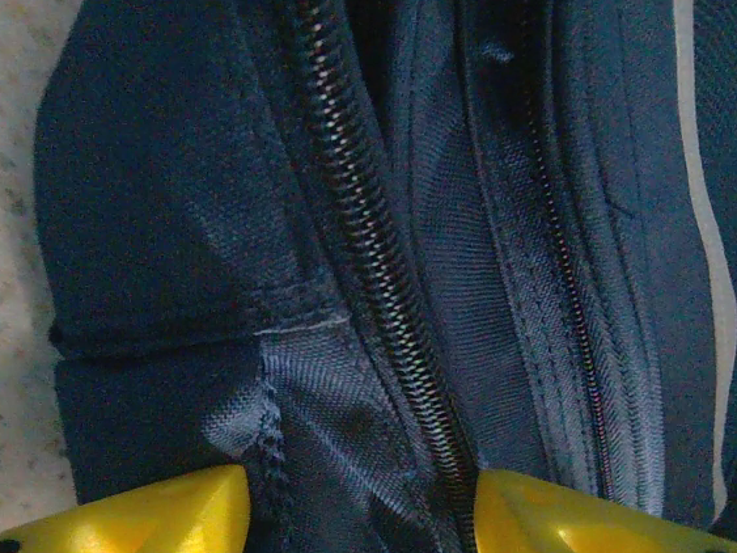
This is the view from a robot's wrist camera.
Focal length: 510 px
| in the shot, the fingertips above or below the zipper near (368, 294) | Below. |
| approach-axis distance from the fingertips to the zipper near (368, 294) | 0.3 in. |
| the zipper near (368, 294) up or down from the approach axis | Up. |
